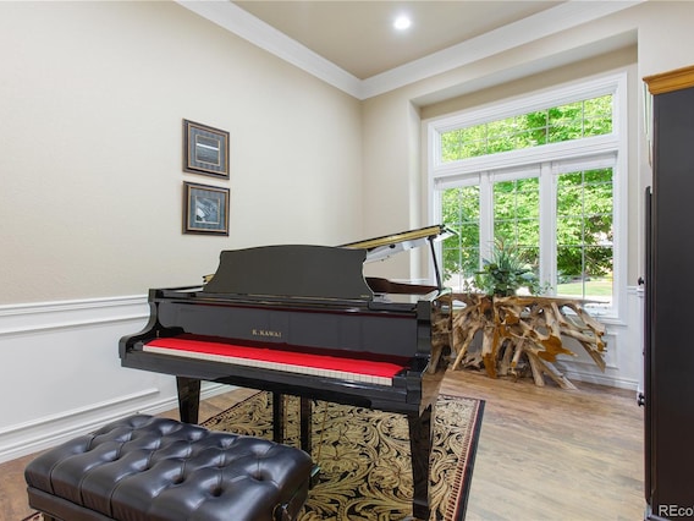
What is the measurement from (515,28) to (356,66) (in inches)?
63.7

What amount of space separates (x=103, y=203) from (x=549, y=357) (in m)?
3.66

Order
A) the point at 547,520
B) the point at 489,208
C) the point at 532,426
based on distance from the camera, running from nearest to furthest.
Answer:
the point at 547,520 < the point at 532,426 < the point at 489,208

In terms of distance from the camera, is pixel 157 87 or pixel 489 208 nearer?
pixel 157 87

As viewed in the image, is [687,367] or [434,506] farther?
[434,506]

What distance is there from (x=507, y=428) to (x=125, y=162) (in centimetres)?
313

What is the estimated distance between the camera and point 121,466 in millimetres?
1125

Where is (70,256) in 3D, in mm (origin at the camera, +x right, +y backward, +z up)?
(-1711, -2262, 27)

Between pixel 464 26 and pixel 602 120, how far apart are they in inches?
61.1

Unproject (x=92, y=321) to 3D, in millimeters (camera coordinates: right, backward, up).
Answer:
(-1644, -2361, -390)

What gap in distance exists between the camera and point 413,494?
158cm

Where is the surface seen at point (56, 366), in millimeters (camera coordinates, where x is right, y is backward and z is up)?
(-1764, -2225, -642)

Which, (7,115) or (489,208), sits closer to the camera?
(7,115)

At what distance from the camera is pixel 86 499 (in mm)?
1073

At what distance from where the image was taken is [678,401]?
4.13 ft

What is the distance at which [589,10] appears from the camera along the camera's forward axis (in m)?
3.08

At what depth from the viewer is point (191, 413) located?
2.01 metres

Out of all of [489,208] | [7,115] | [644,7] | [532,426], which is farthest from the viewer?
[489,208]

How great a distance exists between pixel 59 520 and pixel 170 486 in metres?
0.44

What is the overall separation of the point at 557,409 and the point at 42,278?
3550 millimetres

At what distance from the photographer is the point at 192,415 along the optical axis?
79.5 inches

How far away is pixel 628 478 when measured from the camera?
6.03 ft

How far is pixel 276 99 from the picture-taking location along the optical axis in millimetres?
3552
